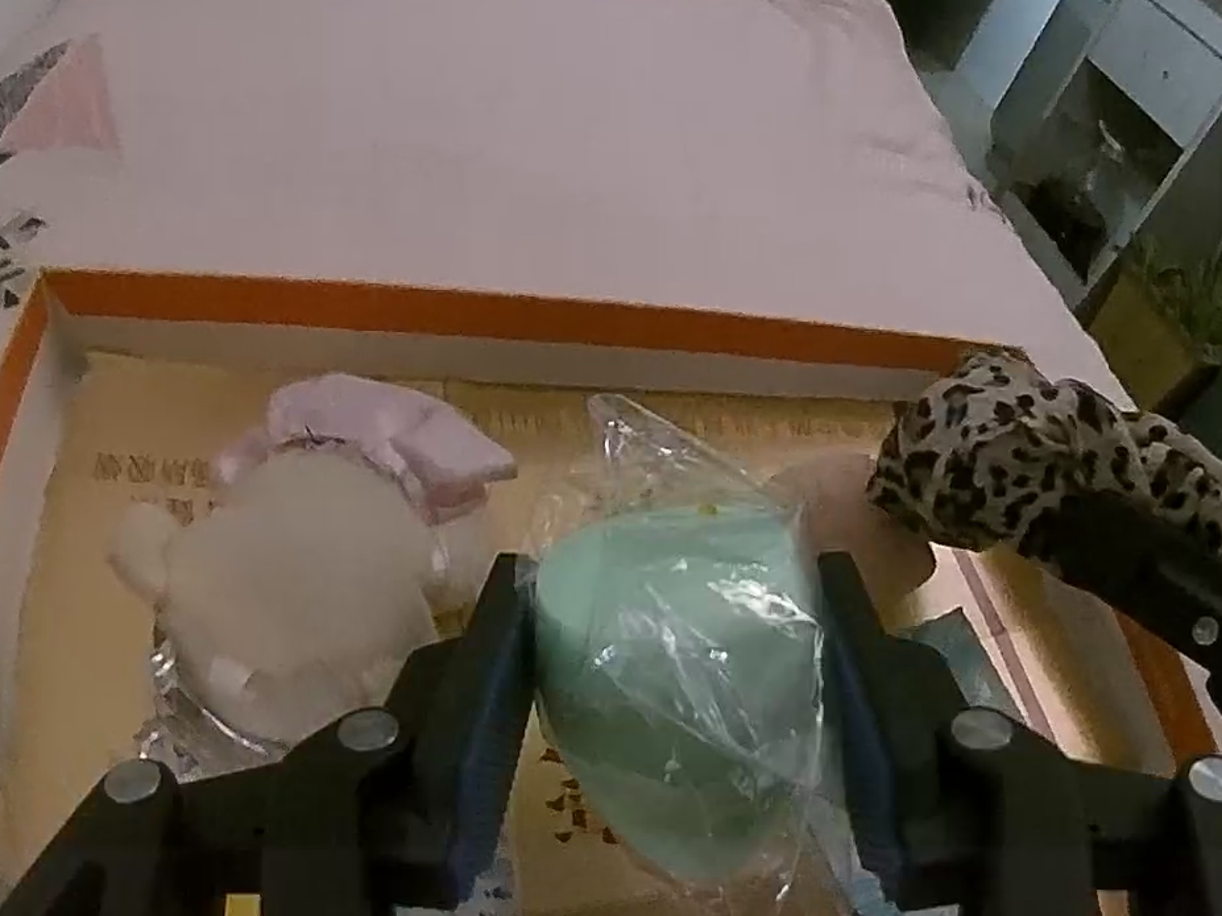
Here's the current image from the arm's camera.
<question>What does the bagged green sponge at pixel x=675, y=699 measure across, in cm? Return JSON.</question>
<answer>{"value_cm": 3.7}</answer>
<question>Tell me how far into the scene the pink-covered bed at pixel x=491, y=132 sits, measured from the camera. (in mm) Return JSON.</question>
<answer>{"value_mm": 306}</answer>
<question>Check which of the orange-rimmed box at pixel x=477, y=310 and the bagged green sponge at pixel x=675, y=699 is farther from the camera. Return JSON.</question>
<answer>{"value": "orange-rimmed box"}</answer>
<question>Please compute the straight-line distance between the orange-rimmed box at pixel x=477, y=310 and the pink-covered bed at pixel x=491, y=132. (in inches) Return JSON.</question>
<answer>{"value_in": 5.4}</answer>
